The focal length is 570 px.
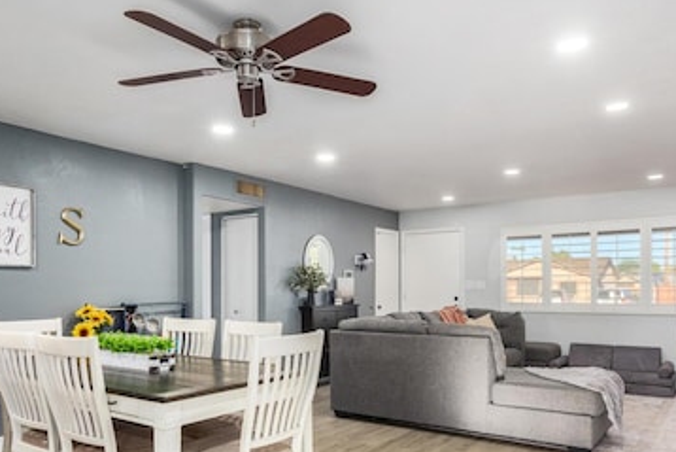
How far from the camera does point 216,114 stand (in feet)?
13.4

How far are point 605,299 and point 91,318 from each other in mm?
6386

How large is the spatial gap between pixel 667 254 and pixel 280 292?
186 inches

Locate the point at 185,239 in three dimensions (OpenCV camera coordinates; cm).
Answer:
(-147, 14, 549)

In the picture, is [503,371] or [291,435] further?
[503,371]

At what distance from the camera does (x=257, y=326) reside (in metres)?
3.47

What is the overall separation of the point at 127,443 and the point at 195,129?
102 inches

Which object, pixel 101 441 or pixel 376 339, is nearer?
pixel 101 441

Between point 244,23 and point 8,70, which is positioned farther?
point 8,70

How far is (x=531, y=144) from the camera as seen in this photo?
4975mm

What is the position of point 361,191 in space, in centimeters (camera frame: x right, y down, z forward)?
(29, -40, 739)

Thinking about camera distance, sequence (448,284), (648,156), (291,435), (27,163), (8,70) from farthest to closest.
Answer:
(448,284)
(648,156)
(27,163)
(8,70)
(291,435)

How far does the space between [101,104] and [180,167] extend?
1813mm

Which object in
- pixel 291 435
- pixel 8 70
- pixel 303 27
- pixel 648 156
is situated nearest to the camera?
pixel 303 27

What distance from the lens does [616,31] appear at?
284cm

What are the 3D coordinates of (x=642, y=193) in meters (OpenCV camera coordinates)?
(3.76, -0.36, 7.30)

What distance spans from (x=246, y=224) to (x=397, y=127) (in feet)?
9.72

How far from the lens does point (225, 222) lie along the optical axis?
719 centimetres

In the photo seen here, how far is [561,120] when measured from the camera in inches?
167

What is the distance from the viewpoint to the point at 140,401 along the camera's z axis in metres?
2.27

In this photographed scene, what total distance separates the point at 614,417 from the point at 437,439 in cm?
132

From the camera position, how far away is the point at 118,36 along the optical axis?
9.29ft

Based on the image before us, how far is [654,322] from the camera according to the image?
7084 millimetres
